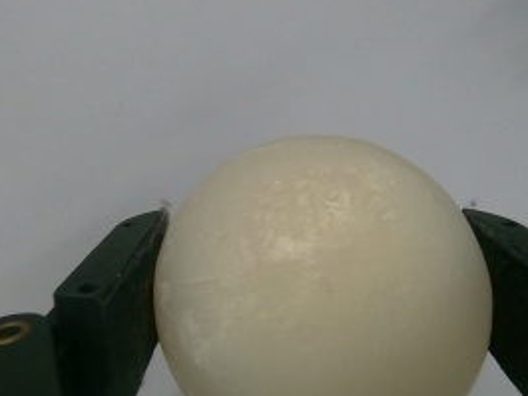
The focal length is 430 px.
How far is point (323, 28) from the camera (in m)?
0.26
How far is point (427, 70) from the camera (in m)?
0.24
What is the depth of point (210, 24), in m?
0.26
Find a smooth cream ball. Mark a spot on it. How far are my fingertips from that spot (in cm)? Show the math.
Where the fingertips would meet: at (304, 241), depth ≈ 11.4 cm
Smooth cream ball: at (323, 305), depth ≈ 7.0 cm
Forward = object depth - fingertip depth = 7.0 - 11.4 = -4.4 cm
Right of the fingertips ≈ 0.0 cm
Down from the fingertips ≈ 0.8 cm
Distance = √(forward² + right² + down²) = √((-4.4)² + 0.0² + 0.8²) = 4.5 cm
